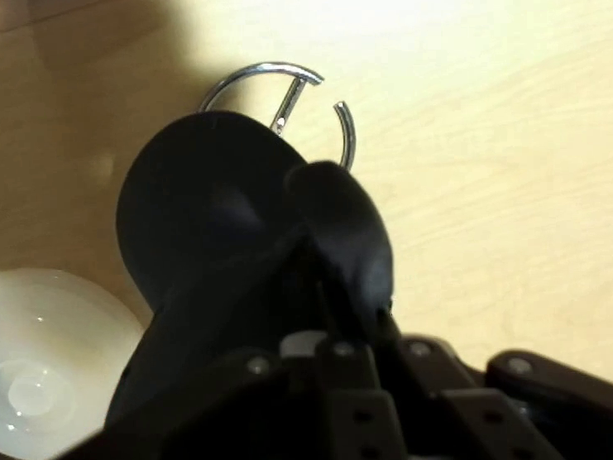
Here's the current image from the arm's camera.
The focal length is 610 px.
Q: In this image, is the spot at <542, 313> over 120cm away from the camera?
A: No.
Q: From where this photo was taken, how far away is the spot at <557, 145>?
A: 51.8cm.
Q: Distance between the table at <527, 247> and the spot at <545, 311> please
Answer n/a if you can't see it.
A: 7.0cm.
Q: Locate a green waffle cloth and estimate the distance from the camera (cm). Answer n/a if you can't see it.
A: n/a
